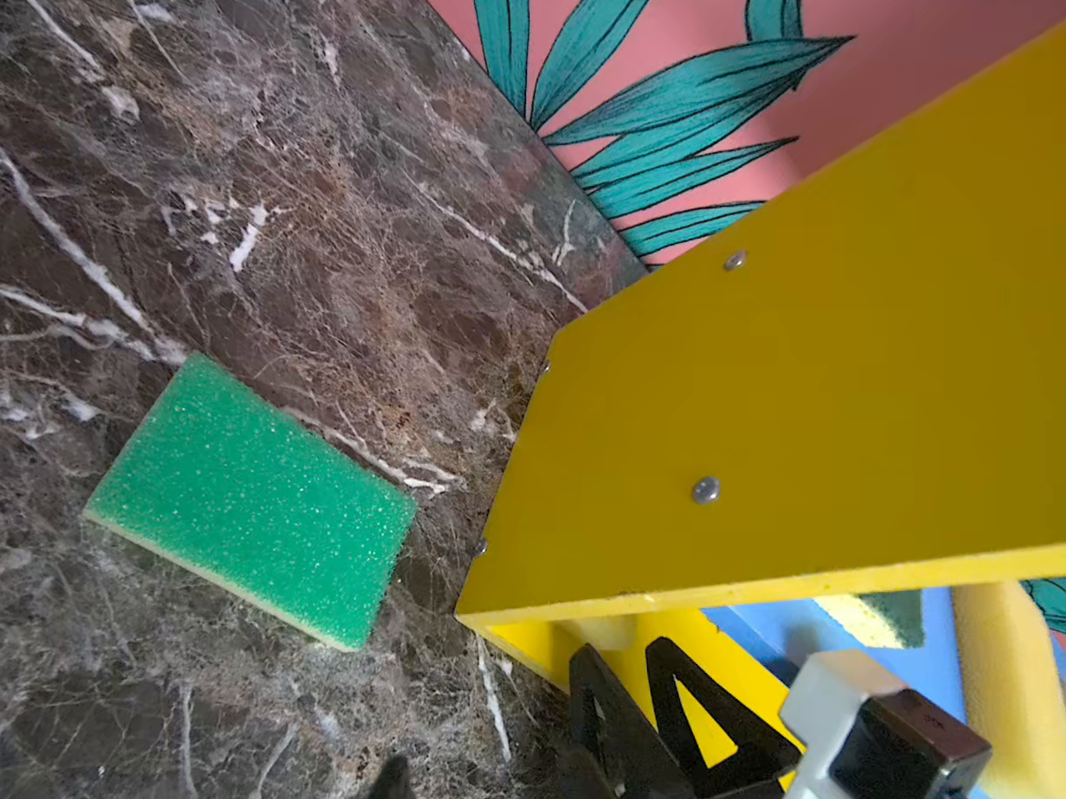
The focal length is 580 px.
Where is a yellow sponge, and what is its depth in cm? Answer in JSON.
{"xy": [1010, 672], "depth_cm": 29.9}
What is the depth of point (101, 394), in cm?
22.6
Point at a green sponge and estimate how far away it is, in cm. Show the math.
Position in the image: (225, 488)
Endpoints: (135, 432), (392, 565)
Span in the image = √((392 - 135)² + (565 - 432)²) = 289 px
Actual span ≈ 11.1 cm
Depth = focal length × actual span / span in the image = 580 × 11.1 / 289 = 22.3 cm
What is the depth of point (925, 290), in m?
0.190
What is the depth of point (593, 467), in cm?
27.7
